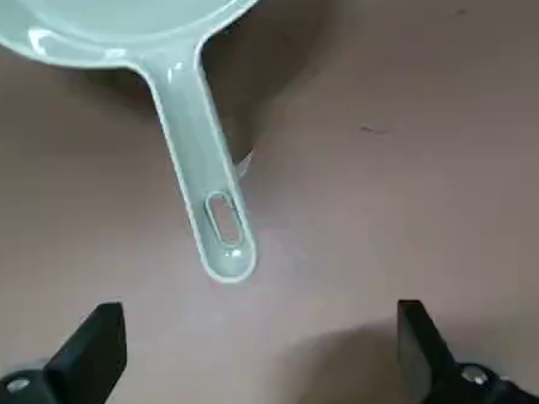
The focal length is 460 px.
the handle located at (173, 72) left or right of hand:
left
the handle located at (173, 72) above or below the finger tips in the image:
above
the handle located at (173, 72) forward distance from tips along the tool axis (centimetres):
12
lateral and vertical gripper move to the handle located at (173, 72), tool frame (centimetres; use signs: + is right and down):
(-6, -8)
